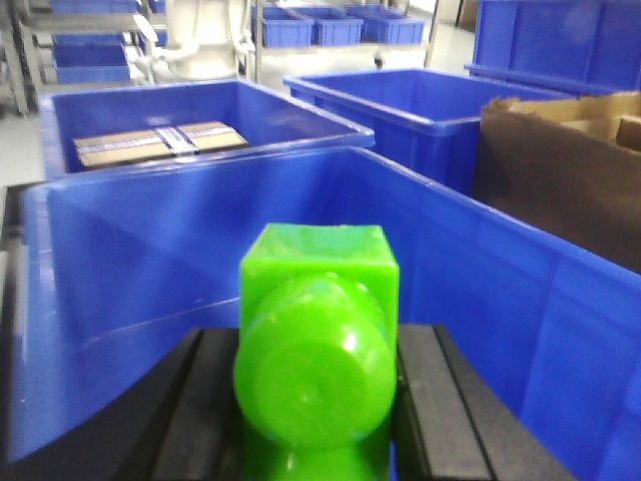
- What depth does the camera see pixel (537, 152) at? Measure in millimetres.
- around 562 millimetres
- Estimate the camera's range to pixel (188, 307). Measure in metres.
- around 0.521 metres
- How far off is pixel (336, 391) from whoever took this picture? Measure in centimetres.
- around 8.4 centimetres
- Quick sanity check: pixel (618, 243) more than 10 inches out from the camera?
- yes
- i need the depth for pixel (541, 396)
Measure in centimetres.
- around 35.8 centimetres
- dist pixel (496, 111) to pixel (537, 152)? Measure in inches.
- around 3.4 inches
